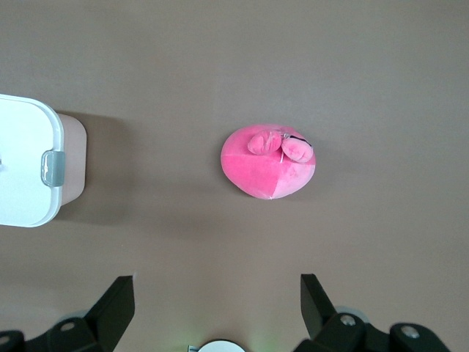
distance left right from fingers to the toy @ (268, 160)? Right: 70 millimetres.
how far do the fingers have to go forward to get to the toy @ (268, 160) About 337 millimetres.
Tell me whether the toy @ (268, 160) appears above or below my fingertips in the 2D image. Above.
